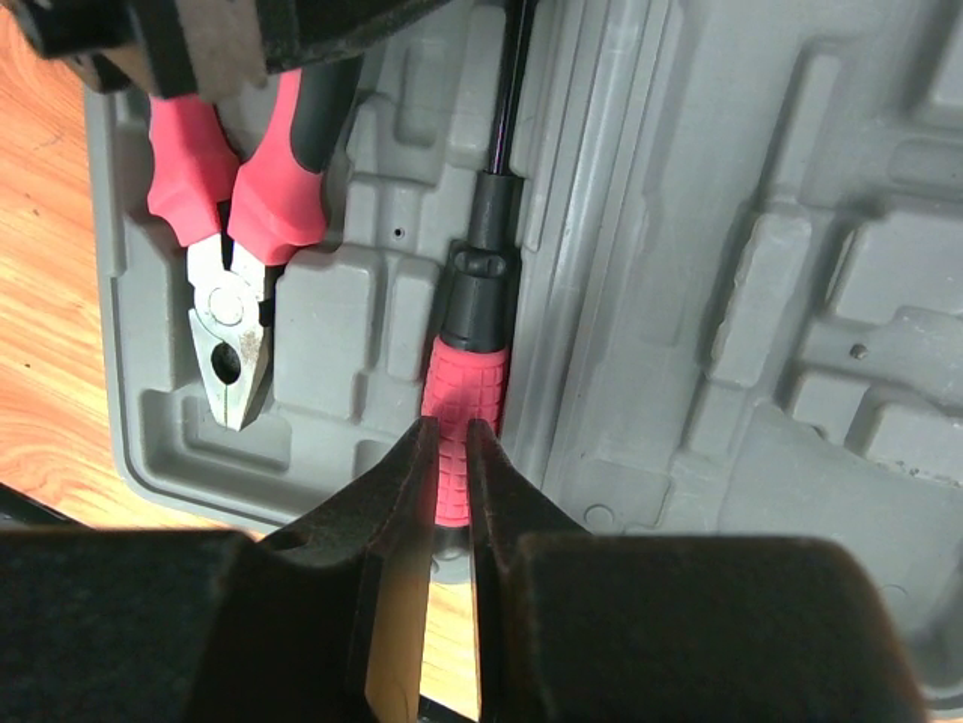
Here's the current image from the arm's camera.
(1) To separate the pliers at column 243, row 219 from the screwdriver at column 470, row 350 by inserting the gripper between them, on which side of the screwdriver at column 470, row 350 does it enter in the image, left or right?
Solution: left
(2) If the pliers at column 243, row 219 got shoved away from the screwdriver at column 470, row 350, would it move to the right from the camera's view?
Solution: no
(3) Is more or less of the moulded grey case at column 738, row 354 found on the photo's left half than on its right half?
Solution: less
